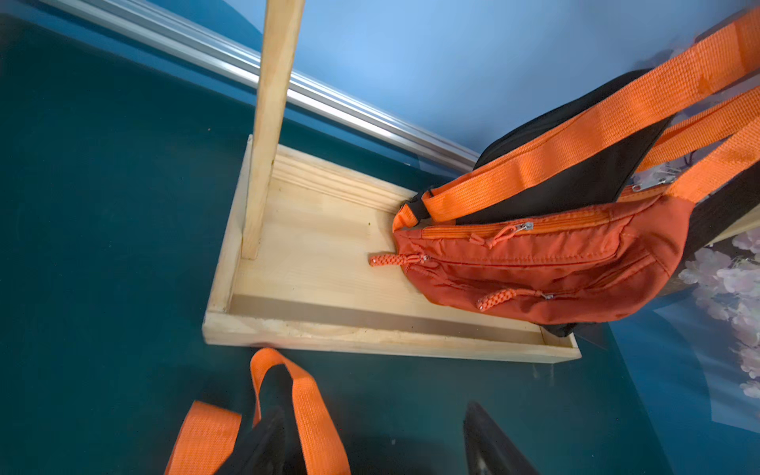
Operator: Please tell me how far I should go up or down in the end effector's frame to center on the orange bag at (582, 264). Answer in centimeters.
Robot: down: 4.3 cm
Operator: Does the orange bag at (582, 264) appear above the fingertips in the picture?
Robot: yep
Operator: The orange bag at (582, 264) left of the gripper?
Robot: nope
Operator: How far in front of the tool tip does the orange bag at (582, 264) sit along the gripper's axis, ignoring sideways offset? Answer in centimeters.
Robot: 17.6 cm
